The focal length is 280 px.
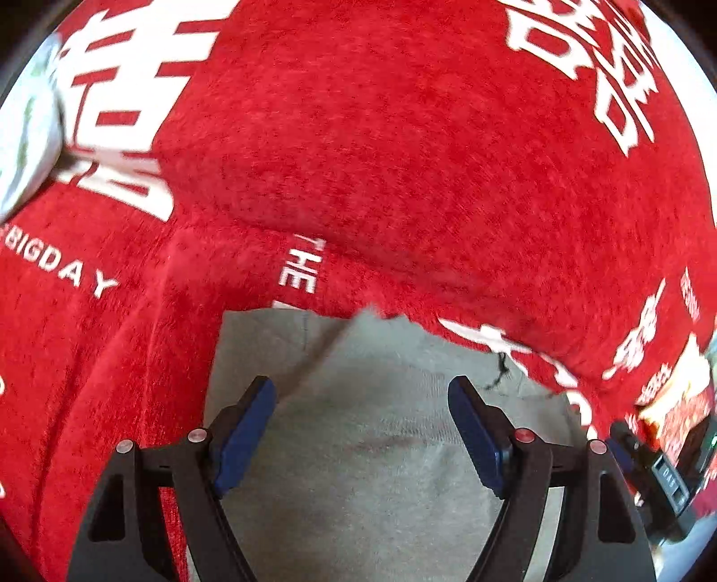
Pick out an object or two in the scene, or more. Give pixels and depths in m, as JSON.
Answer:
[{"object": "red blanket", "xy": [358, 156], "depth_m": 0.183}, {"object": "grey garment", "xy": [368, 430], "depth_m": 0.181}]

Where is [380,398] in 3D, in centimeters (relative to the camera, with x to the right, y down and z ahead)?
(1.4, 7.1, 20.1)

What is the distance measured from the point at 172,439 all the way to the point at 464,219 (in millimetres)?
267

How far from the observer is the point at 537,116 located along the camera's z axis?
158mm

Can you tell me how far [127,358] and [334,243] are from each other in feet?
0.69

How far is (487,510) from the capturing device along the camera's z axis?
160 millimetres

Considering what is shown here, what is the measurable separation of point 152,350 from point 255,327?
83 mm

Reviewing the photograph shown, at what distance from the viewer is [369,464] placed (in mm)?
164

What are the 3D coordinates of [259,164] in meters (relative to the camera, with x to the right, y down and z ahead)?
(-0.081, -0.111, 0.188)

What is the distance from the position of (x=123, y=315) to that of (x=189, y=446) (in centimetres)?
19.5

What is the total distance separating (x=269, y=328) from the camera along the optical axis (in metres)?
0.19

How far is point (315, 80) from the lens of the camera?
0.16 m

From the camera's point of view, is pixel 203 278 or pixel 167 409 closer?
pixel 167 409

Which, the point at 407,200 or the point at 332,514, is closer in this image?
the point at 332,514

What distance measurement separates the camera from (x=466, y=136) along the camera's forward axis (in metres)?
0.17

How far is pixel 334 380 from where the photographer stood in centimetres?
19.2

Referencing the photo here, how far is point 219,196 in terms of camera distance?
0.22 metres
